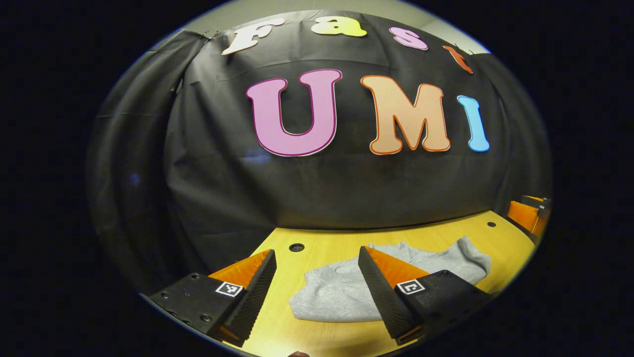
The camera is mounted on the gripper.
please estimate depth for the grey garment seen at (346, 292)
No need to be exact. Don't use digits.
Twenty-six centimetres.
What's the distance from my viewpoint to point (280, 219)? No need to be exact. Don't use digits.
Fifty-seven centimetres.
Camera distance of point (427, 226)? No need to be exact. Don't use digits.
Fifty-one centimetres.
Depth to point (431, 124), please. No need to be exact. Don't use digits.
Thirty-nine centimetres.
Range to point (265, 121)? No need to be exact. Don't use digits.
Forty-six centimetres.
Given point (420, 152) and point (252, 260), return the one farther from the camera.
Point (420, 152).
